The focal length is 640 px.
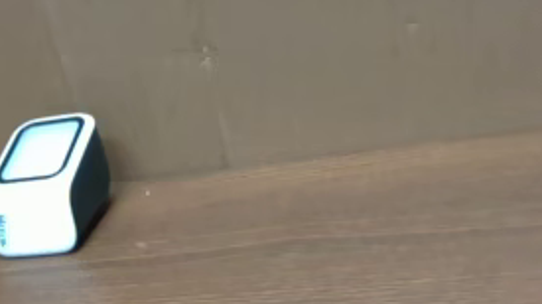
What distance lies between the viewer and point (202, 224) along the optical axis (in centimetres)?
55.7

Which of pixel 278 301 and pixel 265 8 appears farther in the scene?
pixel 265 8

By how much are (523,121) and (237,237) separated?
293mm

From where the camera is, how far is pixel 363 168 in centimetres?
59.9

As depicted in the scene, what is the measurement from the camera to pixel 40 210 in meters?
0.539

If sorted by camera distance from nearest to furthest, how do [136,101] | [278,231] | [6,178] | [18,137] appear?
[278,231] → [6,178] → [18,137] → [136,101]

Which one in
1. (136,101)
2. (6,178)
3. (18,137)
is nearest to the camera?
(6,178)

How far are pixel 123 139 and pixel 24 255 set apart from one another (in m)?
0.170

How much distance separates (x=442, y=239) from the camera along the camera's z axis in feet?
1.527

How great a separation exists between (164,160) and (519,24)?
36.6 cm

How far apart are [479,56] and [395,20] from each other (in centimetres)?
8.3

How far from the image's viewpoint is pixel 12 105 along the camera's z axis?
67.6 centimetres

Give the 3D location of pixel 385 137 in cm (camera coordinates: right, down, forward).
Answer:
(11.1, -1.4, 63.3)

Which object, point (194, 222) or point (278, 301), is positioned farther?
point (194, 222)

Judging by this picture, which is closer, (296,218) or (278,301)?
(278,301)

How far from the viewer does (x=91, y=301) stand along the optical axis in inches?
18.73

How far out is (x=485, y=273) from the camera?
1.383 feet

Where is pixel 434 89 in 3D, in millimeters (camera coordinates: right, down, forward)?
(152, -57, 607)

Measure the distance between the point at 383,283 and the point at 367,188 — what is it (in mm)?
143

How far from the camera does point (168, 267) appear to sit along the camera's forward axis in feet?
1.639

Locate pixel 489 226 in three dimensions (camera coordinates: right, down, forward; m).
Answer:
(0.159, 0.054, 0.471)

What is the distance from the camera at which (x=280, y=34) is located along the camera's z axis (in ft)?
1.989

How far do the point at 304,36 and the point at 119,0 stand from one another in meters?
0.180
